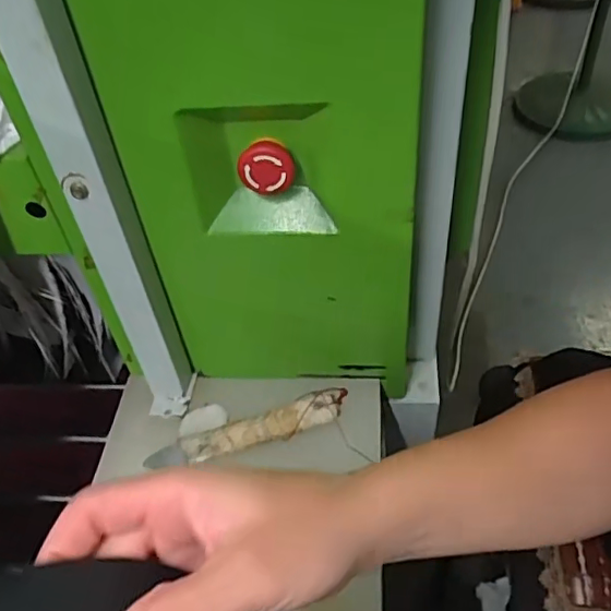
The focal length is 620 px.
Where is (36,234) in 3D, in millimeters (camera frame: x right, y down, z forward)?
(-203, -54, 466)

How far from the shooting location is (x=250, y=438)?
1.691 feet

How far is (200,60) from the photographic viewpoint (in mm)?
444

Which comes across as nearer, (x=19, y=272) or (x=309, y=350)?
(x=19, y=272)

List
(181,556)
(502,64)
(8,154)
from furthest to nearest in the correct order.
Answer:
1. (502,64)
2. (8,154)
3. (181,556)

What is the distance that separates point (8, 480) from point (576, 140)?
192.7 centimetres

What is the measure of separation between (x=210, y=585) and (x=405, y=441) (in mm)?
384

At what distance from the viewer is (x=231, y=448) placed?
51.1 cm

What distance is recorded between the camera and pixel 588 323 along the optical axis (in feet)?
4.96

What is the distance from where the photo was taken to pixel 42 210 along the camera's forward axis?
450 millimetres

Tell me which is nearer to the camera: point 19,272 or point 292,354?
point 19,272

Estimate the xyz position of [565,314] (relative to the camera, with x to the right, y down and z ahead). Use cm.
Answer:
(62.7, 2.3, 150.6)

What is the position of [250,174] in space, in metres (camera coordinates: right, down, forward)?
(-0.037, -0.088, 0.417)

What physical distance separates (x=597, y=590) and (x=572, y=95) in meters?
1.67

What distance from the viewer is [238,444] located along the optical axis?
0.51 metres

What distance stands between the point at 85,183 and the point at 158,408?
9.21 inches

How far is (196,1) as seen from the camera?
0.37 m

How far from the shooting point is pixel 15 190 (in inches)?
17.24

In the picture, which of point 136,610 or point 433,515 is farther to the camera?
point 433,515

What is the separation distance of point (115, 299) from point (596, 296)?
1.37 meters

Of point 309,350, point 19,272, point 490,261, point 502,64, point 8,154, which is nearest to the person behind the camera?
point 8,154

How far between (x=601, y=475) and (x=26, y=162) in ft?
1.35

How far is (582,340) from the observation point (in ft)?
4.93
